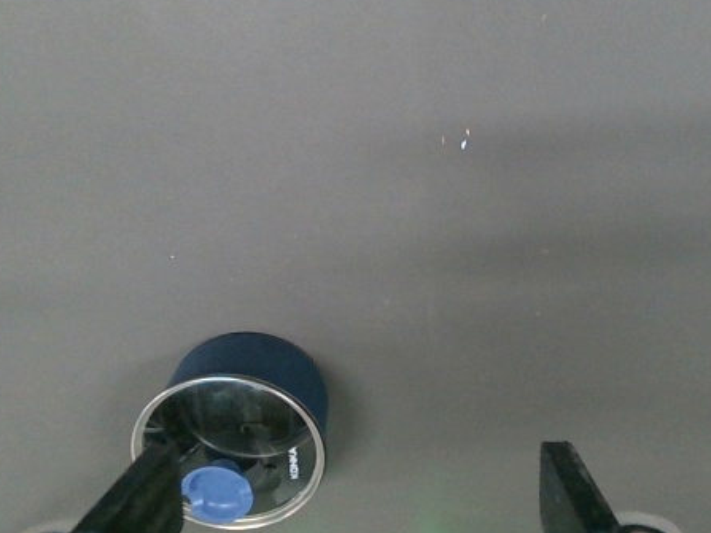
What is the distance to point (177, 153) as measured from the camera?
542 mm

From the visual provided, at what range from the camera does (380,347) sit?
0.611 meters

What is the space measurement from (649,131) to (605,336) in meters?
0.204

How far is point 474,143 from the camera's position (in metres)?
0.524

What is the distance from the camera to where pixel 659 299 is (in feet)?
1.886

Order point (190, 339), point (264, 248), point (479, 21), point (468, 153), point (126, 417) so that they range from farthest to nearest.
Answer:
1. point (126, 417)
2. point (190, 339)
3. point (264, 248)
4. point (468, 153)
5. point (479, 21)

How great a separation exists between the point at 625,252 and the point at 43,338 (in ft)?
1.857

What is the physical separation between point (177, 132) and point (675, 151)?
1.417 feet

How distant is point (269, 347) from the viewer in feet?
1.952

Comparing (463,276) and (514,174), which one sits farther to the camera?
(463,276)

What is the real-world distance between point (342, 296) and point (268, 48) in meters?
0.232

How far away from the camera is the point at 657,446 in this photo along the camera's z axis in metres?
0.644

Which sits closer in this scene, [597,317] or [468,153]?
[468,153]

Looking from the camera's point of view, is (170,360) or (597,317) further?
(170,360)

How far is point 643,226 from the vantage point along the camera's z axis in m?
0.546

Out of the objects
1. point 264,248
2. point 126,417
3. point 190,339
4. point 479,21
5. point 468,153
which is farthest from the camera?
point 126,417

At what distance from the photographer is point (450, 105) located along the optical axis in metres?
0.512

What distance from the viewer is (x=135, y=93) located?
1.716ft

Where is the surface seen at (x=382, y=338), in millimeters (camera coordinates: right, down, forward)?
(27, 70, 606)

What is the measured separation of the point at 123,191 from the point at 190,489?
26.3 cm

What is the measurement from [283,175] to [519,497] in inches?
17.24

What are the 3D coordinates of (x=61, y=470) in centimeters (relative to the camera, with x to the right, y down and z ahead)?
(-31.7, 22.0, 69.3)

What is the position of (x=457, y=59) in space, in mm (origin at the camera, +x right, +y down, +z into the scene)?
(84, -170, 496)
